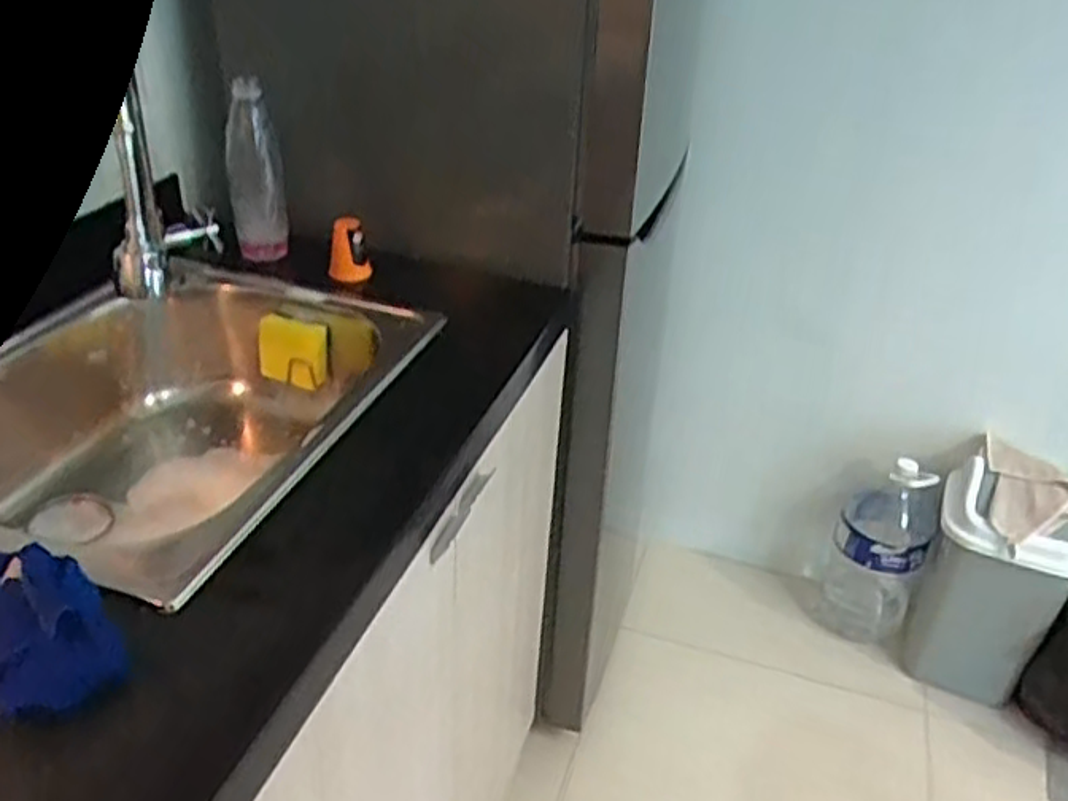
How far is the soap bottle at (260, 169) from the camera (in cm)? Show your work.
Opposite edges: (243, 76), (263, 263)
Actual size ≈ 21.6 cm
Size in pixels = √((263 - 243)² + (263 - 76)²) = 188 px
Focal length ≈ 900 px
Depth = focal length × actual size / size in pixels = 900 × 21.6 / 188 = 103.4 cm
